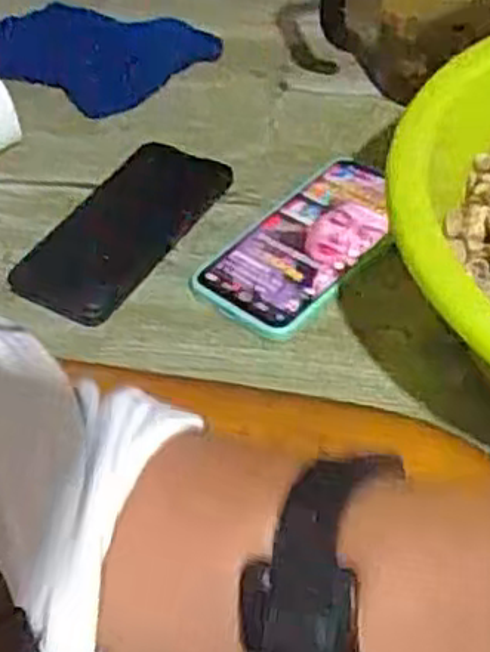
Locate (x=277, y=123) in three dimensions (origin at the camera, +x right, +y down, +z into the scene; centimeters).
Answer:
(2.3, -14.5, 67.6)

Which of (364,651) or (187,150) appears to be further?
(187,150)

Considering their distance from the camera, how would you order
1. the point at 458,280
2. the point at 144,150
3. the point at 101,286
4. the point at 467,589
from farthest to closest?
the point at 144,150
the point at 101,286
the point at 458,280
the point at 467,589

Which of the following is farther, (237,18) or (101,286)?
(237,18)

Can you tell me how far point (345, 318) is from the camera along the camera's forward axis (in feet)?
1.83

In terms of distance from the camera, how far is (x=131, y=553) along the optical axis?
333 millimetres

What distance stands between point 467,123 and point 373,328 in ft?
0.47

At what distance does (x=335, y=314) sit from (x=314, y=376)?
4.7 centimetres

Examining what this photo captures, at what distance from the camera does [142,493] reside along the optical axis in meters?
0.33

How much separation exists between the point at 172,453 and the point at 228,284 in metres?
0.25

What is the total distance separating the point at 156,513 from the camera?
0.33 metres

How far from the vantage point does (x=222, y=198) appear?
63.6 centimetres

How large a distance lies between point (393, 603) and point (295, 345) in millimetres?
278

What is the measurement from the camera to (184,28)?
2.559 ft

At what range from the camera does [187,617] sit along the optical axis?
0.33 metres

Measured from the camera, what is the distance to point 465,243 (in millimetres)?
525

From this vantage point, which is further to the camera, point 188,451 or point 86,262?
point 86,262

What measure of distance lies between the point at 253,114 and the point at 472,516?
0.47 meters

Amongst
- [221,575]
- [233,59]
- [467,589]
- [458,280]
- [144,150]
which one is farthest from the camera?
[233,59]

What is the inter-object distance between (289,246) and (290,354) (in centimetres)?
8.2

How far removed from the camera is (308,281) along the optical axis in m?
0.57

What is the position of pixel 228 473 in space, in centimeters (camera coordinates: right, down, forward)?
(-0.6, 5.3, 33.1)

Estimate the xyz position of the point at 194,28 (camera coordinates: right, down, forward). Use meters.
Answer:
(-0.042, -0.248, 0.782)
